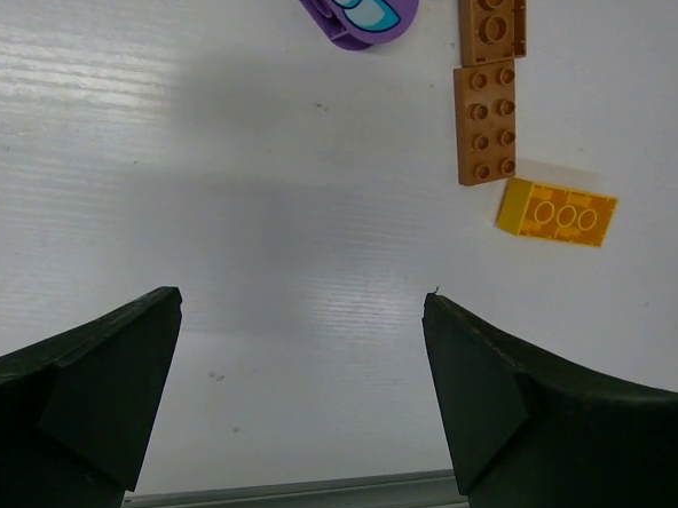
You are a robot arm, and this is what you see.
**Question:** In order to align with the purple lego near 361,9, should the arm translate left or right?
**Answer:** right

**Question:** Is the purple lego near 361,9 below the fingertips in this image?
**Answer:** no

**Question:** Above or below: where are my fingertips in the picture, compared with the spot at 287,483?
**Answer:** above

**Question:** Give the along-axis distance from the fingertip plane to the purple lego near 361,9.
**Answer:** approx. 12 centimeters

